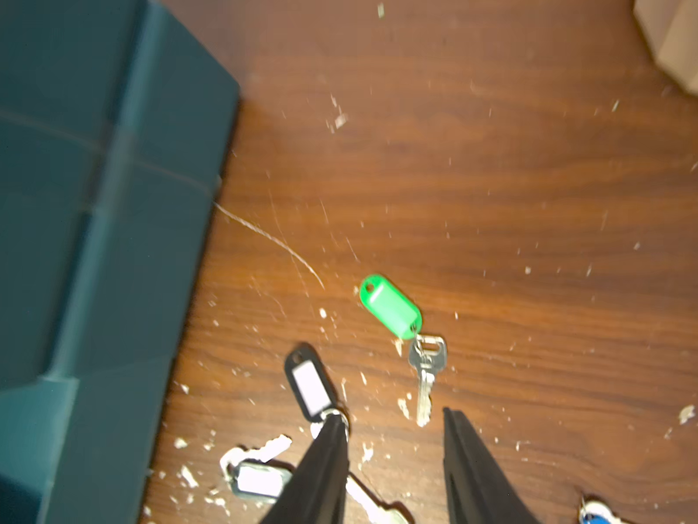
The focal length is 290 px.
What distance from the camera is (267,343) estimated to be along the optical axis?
224mm

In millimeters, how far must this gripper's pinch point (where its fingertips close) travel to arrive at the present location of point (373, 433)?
114

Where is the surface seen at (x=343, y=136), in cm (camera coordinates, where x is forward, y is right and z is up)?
(23.6, -0.3, 9.3)

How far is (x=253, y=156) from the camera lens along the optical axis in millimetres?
254

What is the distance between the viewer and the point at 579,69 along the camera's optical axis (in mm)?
194

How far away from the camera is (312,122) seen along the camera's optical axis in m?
0.24

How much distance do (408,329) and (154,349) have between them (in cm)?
17.6

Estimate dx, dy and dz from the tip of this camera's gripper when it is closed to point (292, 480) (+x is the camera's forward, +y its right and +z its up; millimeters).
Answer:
(-30, -23, 7)

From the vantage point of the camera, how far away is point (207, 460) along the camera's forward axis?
0.731 feet

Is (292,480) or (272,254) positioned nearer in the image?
(292,480)

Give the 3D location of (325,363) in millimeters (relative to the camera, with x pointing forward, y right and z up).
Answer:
(210, -15, -67)

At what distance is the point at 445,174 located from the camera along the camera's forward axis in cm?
20.9

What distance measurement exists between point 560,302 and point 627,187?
0.08m

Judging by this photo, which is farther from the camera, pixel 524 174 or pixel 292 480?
pixel 524 174

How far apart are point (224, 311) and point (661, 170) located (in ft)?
1.05

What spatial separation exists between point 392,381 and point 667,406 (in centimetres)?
16.2

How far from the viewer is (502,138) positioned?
0.663 ft

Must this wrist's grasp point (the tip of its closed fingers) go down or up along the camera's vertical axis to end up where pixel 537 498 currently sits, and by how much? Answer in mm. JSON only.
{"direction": "down", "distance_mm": 80}

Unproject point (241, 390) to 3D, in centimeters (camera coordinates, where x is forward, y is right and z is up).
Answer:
(22.4, -7.7, -8.8)

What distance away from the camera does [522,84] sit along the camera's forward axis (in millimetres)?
204

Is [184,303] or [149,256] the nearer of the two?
[149,256]

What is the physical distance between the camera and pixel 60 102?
6.11 inches

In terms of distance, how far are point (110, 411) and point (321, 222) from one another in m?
0.18

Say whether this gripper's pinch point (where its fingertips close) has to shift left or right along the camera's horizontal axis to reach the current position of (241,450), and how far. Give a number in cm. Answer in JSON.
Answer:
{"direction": "left", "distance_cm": 8.6}

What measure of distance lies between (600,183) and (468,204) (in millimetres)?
87
